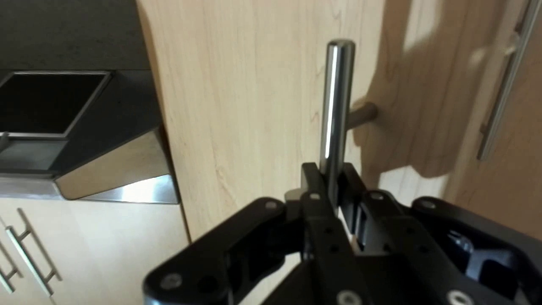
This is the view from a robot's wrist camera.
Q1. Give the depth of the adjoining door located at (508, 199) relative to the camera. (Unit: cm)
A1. 47.1 cm

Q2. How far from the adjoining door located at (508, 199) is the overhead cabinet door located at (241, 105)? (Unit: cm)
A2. 42.5 cm

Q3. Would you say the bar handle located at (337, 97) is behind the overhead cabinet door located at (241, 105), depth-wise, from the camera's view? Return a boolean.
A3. false

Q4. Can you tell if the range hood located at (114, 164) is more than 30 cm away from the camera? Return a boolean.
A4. true

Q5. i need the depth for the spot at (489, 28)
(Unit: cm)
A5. 36.1 cm

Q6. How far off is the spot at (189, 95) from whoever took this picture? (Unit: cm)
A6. 42.1 cm

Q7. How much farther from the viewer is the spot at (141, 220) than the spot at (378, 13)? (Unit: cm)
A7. 21.4 cm

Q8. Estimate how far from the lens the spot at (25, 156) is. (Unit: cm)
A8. 58.6 cm

